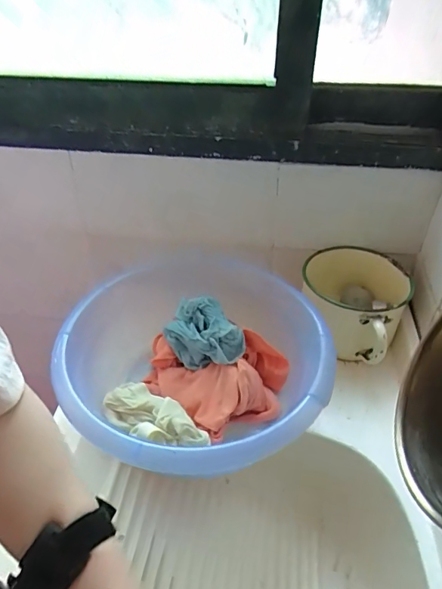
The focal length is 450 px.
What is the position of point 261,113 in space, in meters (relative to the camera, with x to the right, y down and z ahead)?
(0.052, -0.236, 0.591)

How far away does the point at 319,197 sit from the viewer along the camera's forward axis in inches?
25.86

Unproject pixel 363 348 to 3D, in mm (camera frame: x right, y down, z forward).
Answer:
(192, 74, 610)

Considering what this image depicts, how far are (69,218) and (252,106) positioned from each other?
329 mm

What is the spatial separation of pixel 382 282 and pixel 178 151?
1.155ft

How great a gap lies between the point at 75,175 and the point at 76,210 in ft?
0.20

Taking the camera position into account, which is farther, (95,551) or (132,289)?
(132,289)

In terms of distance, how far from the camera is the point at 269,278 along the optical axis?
59.9 cm

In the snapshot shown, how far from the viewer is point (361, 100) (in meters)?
0.59

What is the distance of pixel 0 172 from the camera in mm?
670

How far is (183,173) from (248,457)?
400 millimetres

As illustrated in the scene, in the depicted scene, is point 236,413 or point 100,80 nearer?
point 236,413

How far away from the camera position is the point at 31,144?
63.7cm

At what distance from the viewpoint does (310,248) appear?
0.70m

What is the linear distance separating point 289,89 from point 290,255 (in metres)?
0.24

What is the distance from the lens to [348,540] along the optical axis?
58.4 cm

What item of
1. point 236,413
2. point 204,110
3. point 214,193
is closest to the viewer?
point 236,413

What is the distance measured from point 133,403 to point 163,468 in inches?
5.32

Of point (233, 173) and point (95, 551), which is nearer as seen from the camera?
point (95, 551)

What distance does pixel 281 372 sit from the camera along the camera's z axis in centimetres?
58.2

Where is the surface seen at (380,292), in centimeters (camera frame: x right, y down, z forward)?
(24.4, -0.2, 68.8)

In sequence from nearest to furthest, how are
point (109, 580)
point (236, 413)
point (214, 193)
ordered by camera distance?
point (109, 580) → point (236, 413) → point (214, 193)

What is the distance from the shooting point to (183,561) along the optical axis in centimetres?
49.3
